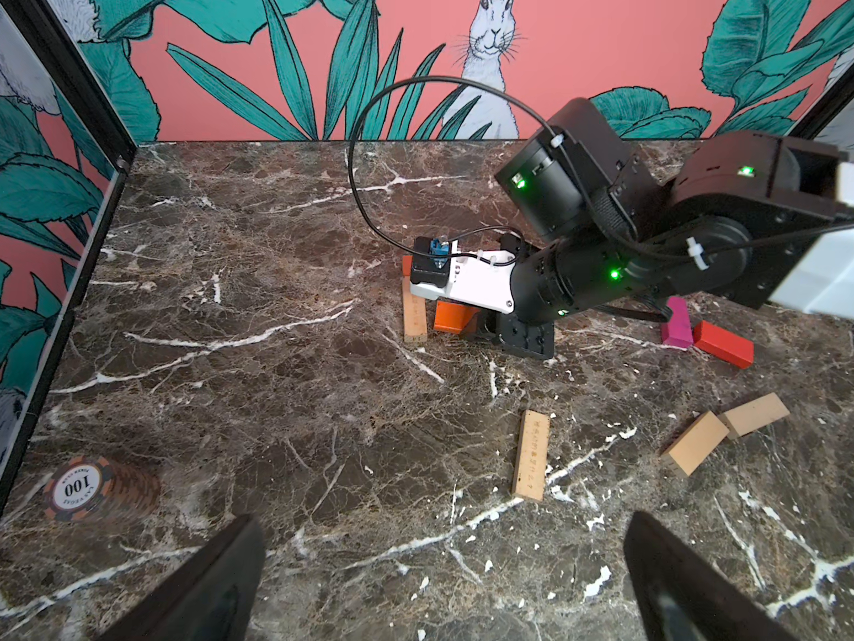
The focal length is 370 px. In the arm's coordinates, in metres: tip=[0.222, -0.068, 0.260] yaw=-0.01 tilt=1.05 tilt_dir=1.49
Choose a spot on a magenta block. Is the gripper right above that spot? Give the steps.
Magenta block: pixel (675, 329)
Where the gripper would land: (401, 566)
Error right in the picture: about 0.310 m
Error up in the picture: about 0.221 m
Picture right, in the arm's axes = (cos(yaw), sin(yaw)) = (cos(-0.01), sin(-0.01)) = (1.000, -0.010)
Picture up, in the arm's axes = (-sin(yaw), cos(yaw)) = (0.010, 1.000)
Move = error right * picture right + error up * picture up = 0.310 * (1.000, -0.010) + 0.221 * (0.010, 1.000) = (0.312, 0.218) m
New position = tip + move = (0.222, -0.068) + (0.312, 0.218) = (0.534, 0.150) m
Length of the move = sqrt(0.312^2 + 0.218^2) = 0.381 m
Lined up (within 0.02 m)? 0.381 >= 0.02, so no
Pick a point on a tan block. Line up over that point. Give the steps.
Tan block: pixel (708, 431)
Where the gripper would land: (401, 566)
Error right in the picture: about 0.304 m
Error up in the picture: about 0.108 m
Picture right, in the arm's axes = (cos(yaw), sin(yaw)) = (cos(-0.01), sin(-0.01)) = (1.000, -0.010)
Picture up, in the arm's axes = (-sin(yaw), cos(yaw)) = (0.010, 1.000)
Move = error right * picture right + error up * picture up = 0.304 * (1.000, -0.010) + 0.108 * (0.010, 1.000) = (0.305, 0.105) m
New position = tip + move = (0.222, -0.068) + (0.305, 0.105) = (0.527, 0.037) m
Length of the move = sqrt(0.305^2 + 0.105^2) = 0.323 m
Already lined up (within 0.02 m)? 0.323 >= 0.02, so no
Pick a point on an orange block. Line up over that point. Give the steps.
Orange block: pixel (454, 313)
Where the gripper would land: (401, 566)
Error right in the picture: about 0.047 m
Error up in the picture: about 0.224 m
Picture right, in the arm's axes = (cos(yaw), sin(yaw)) = (cos(-0.01), sin(-0.01)) = (1.000, -0.010)
Picture up, in the arm's axes = (-sin(yaw), cos(yaw)) = (0.010, 1.000)
Move = error right * picture right + error up * picture up = 0.047 * (1.000, -0.010) + 0.224 * (0.010, 1.000) = (0.049, 0.224) m
New position = tip + move = (0.222, -0.068) + (0.049, 0.224) = (0.271, 0.156) m
Length of the move = sqrt(0.049^2 + 0.224^2) = 0.229 m
Already lined up (within 0.02 m)? 0.229 >= 0.02, so no
